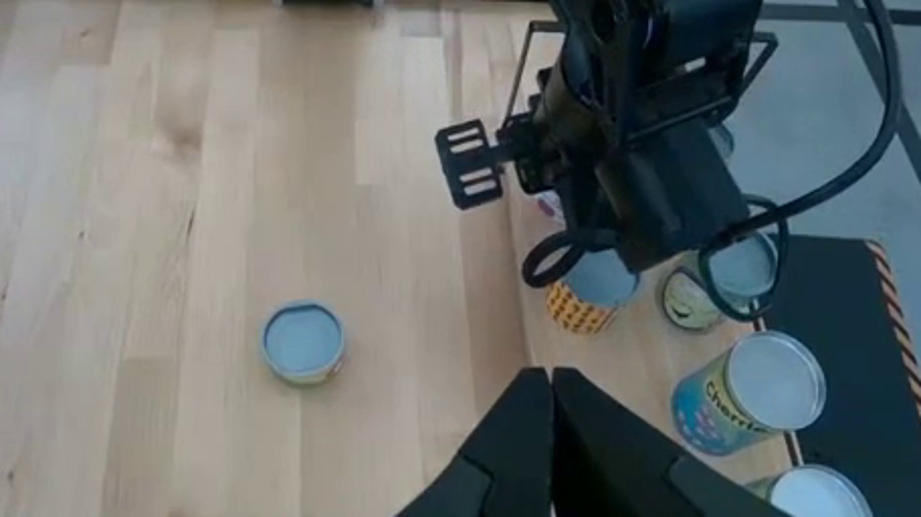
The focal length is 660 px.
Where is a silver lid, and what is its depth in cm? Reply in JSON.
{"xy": [774, 372], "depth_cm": 43.6}
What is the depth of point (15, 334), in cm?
51.7
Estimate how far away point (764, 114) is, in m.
1.905
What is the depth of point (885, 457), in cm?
147.4
